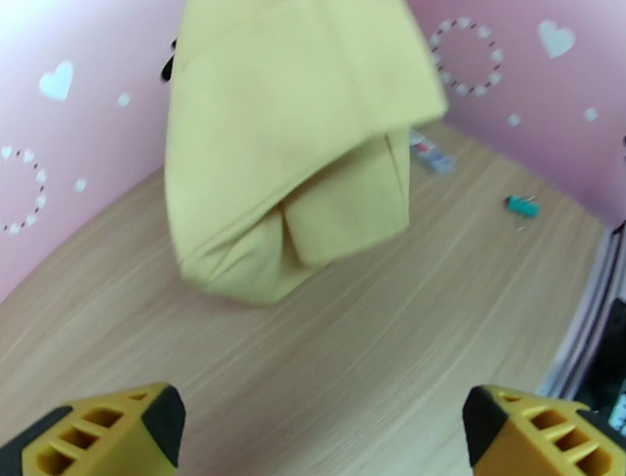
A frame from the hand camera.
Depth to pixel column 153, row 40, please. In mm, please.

452mm.

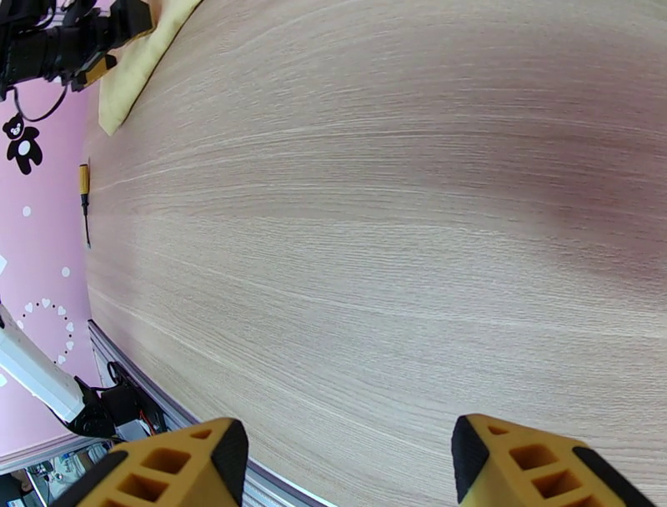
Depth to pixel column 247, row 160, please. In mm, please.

236mm.

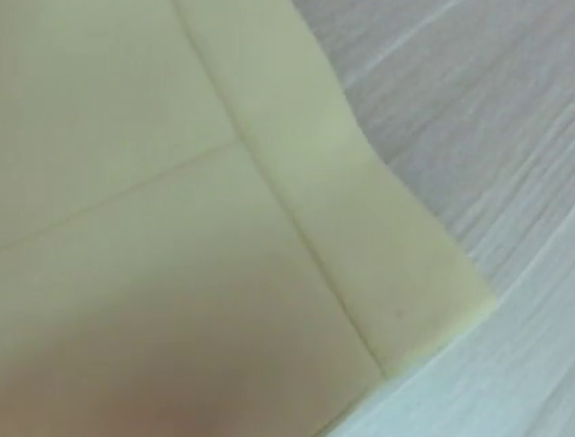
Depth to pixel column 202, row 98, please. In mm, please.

172mm.

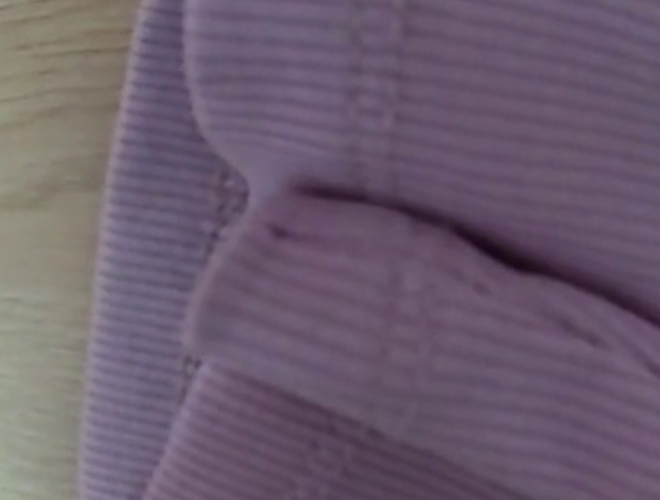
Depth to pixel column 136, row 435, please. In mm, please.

88mm.

